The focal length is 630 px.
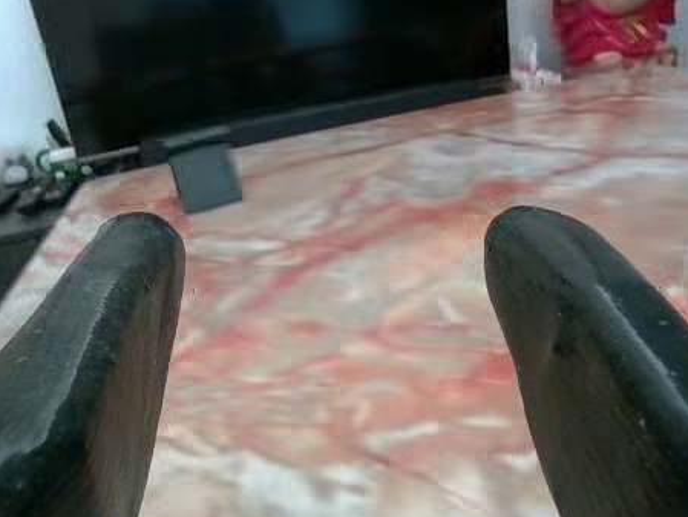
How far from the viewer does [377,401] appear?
336mm

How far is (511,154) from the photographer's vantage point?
0.658m

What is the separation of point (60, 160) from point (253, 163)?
0.860 metres

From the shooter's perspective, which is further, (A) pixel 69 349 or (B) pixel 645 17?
(B) pixel 645 17

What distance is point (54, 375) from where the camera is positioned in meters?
0.061

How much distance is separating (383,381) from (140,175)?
585 millimetres

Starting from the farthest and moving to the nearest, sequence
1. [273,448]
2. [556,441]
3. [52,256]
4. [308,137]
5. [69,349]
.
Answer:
1. [308,137]
2. [52,256]
3. [273,448]
4. [556,441]
5. [69,349]

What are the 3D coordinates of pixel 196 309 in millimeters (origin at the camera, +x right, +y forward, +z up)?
(-109, 453, -37)

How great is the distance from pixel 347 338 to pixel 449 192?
9.54 inches

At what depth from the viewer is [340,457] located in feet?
0.992

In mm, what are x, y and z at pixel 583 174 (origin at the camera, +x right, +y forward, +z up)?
(217, 575, 78)

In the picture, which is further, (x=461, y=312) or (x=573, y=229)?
(x=461, y=312)

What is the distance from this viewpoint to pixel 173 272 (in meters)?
0.097

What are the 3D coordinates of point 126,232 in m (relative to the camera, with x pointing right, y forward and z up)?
(-0.033, 0.092, 0.004)

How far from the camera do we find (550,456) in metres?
0.087

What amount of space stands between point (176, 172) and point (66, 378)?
23.85 inches

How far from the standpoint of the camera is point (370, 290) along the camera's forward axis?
0.441 metres

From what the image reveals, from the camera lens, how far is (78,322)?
68 millimetres

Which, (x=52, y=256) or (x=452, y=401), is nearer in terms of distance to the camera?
(x=452, y=401)

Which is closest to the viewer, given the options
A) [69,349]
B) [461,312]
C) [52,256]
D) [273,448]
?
[69,349]

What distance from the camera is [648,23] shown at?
4.800ft

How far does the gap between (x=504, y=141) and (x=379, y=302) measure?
0.351 m

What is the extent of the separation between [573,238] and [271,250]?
0.448 m
